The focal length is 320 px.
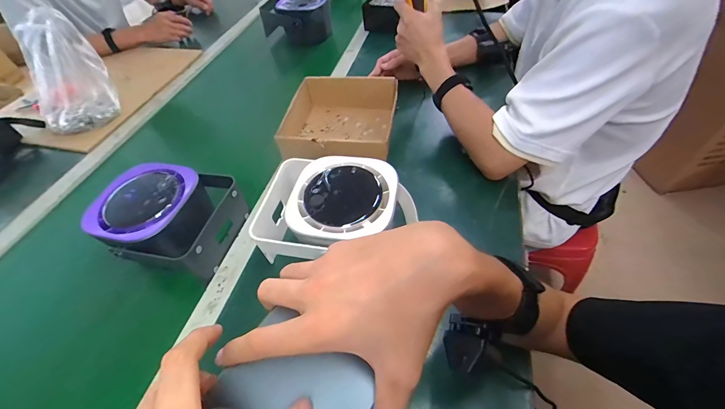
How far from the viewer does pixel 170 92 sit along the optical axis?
2.636 feet

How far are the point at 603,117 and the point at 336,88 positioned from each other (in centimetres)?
48.1

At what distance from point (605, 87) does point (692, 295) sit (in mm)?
1376

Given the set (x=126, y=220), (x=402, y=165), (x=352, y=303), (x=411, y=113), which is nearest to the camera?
(x=352, y=303)

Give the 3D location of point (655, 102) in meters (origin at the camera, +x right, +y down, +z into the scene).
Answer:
(0.419, -0.146, 0.453)

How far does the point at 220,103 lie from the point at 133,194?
68.5 centimetres

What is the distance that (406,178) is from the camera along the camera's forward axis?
56.9 cm

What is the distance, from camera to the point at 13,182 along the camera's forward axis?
0.683m

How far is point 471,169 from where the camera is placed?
1.791ft

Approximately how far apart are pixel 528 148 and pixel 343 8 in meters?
1.165

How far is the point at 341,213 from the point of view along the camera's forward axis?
0.394 meters

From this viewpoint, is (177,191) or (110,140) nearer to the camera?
(177,191)

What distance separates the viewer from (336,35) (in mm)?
1391

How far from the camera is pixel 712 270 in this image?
1194 mm

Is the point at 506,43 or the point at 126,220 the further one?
the point at 506,43

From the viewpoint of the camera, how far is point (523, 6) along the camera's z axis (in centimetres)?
67.2

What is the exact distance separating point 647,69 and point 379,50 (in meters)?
0.626

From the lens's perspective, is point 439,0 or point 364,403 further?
point 439,0

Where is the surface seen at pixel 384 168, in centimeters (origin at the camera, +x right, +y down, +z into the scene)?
(3.1, -5.0, 44.3)

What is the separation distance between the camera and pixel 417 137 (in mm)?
632

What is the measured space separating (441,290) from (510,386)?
246mm

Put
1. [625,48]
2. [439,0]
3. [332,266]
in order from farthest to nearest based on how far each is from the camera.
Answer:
[439,0] → [625,48] → [332,266]

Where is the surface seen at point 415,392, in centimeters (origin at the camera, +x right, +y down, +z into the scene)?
(6.0, 21.4, 36.1)
